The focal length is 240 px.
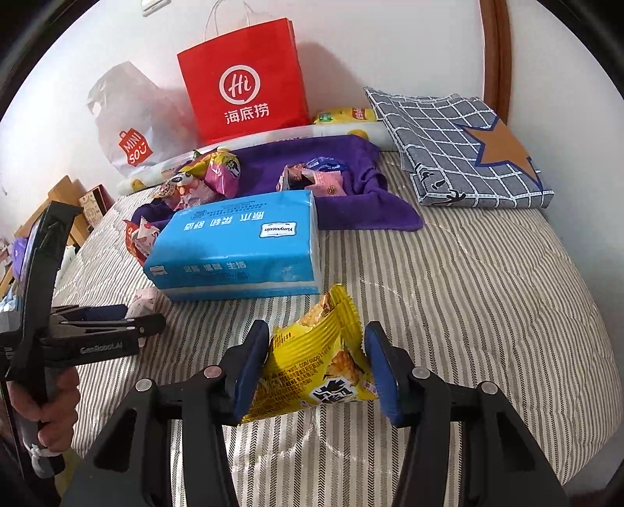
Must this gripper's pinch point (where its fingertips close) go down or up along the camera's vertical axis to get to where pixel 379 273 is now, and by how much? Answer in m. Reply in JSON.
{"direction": "up", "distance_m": 0.029}

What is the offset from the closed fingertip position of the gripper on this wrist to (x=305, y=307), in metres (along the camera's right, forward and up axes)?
(-0.011, 0.070, 0.001)

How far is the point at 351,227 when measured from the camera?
0.253m

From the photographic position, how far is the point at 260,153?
0.385 m

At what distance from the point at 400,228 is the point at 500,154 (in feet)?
0.862

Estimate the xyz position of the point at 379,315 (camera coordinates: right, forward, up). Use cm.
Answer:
(4.9, 18.4, -4.0)

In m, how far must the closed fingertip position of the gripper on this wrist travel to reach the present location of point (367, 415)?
0.071

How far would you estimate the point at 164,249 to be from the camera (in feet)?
0.596

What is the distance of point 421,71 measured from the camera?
0.378 meters

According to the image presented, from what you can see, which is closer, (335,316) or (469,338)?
(335,316)

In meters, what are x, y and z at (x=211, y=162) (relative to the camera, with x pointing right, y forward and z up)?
(-0.150, 0.296, 0.147)

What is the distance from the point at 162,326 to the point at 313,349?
18.0 centimetres

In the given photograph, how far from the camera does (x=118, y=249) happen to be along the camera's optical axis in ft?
0.997

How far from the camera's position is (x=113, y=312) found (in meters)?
0.185

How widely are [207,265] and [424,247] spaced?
20.3 centimetres

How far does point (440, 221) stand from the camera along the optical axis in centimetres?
25.1

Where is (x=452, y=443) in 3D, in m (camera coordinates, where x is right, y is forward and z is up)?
(0.092, 0.109, -0.120)

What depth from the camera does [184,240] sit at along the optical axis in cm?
18.3

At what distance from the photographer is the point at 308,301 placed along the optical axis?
20.2cm

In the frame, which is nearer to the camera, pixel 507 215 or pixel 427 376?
pixel 427 376

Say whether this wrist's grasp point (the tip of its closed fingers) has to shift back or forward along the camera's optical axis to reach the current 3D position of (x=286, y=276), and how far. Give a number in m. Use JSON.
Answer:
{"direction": "forward", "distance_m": 0.051}

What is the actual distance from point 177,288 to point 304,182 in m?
0.191

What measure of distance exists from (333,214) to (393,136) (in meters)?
0.183

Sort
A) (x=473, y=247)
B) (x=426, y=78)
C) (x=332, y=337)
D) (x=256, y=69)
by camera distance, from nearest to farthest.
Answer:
(x=332, y=337) → (x=473, y=247) → (x=256, y=69) → (x=426, y=78)

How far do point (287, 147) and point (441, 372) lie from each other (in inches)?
15.43

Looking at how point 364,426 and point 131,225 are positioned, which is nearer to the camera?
point 364,426

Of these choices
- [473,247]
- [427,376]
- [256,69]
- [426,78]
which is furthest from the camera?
[426,78]
